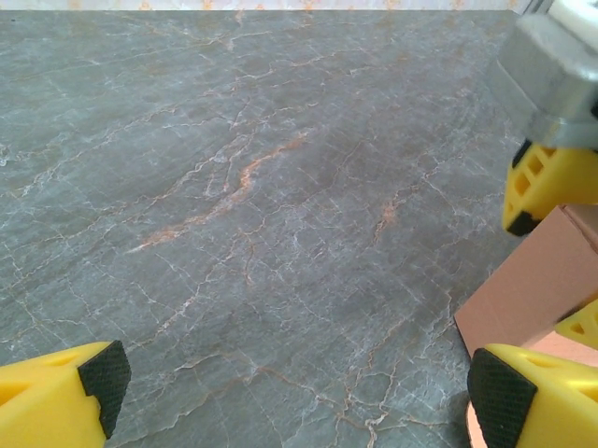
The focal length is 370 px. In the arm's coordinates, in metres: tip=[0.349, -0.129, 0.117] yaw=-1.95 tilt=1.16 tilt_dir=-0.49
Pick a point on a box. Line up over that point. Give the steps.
Box: pixel (547, 279)
Going straight down, the gripper lands at: (250, 439)
Error right in the image ≈ 0.126 m
Error up in the image ≈ 0.058 m
Image right, in the arm's axes = (cos(yaw), sin(yaw)) = (cos(-1.95), sin(-1.95)) = (-0.370, -0.929)
Image up, in the arm's axes = (-sin(yaw), cos(yaw)) = (0.929, -0.370)
Move = error right * image right + error up * image up = 0.126 * (-0.370, -0.929) + 0.058 * (0.929, -0.370) = (0.007, -0.139) m
Target = tip + move = (0.349, -0.129) + (0.007, -0.139) = (0.356, -0.268) m
Length of the move = sqrt(0.007^2 + (-0.139)^2) = 0.139 m
Lined up before the move (within 0.02 m)? 0.139 >= 0.02, so no
